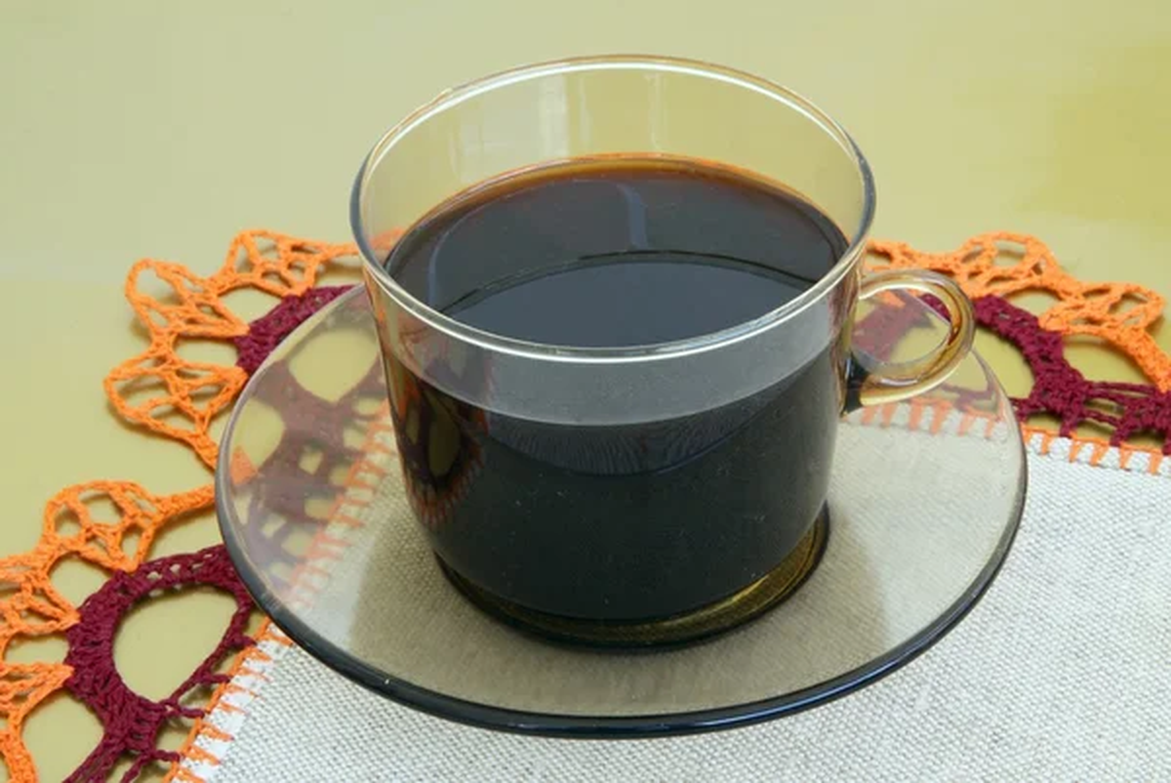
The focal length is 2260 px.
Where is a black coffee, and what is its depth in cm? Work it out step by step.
Location: (617, 475)
Endpoints: (602, 616), (633, 163)
Size in the image = sqrt((633 - 602)**2 + (616 - 163)**2) = 454 px
True size ~ 7.5 cm
Depth = focal length * true size / size in the image = 2260 * 7.5 / 454 = 37.3 cm
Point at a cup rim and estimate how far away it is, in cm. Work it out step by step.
Location: (611, 352)
Endpoints: (350, 219), (873, 204)
Size in the image = sqrt((873 - 350)**2 + (219 - 204)**2) = 523 px
True size ~ 8.1 cm
Depth = focal length * true size / size in the image = 2260 * 8.1 / 523 = 35.0 cm
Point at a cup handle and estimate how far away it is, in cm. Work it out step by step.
Location: (922, 368)
Endpoints: (849, 411), (953, 284)
Size in the image = sqrt((953 - 849)**2 + (411 - 284)**2) = 164 px
True size ~ 2.9 cm
Depth = focal length * true size / size in the image = 2260 * 2.9 / 164 = 40.0 cm
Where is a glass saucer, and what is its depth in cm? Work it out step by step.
Location: (522, 682)
Endpoints: (229, 541), (1002, 559)
Size in the image = sqrt((1002 - 229)**2 + (559 - 541)**2) = 773 px
True size ~ 13.4 cm
Depth = focal length * true size / size in the image = 2260 * 13.4 / 773 = 39.2 cm
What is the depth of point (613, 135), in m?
0.410
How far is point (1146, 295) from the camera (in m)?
0.480
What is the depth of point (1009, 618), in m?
0.407
